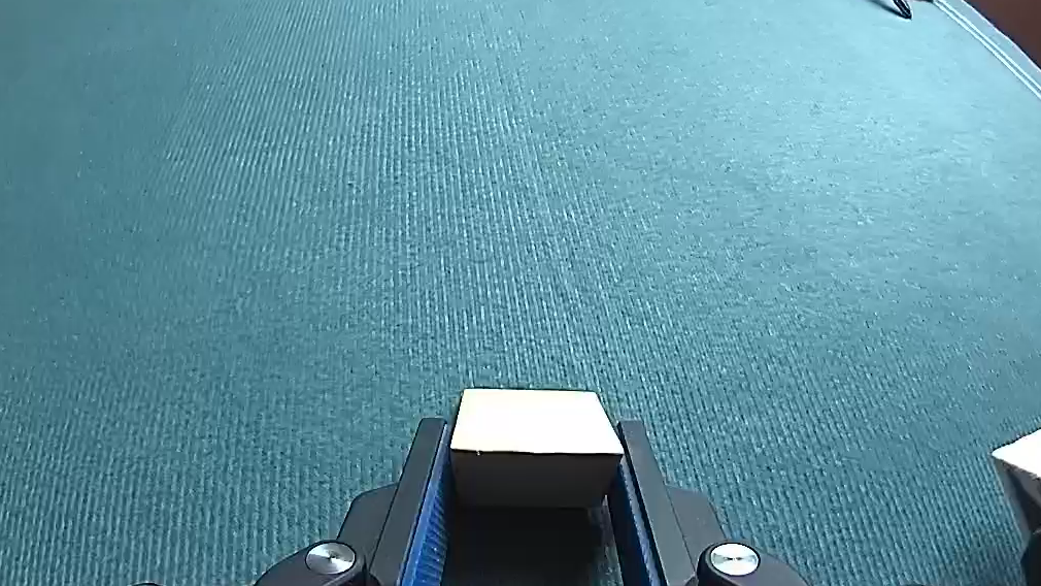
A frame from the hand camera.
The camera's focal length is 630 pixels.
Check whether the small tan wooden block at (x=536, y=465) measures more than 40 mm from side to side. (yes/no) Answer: no
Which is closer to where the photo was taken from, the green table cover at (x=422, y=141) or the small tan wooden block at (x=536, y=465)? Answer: the small tan wooden block
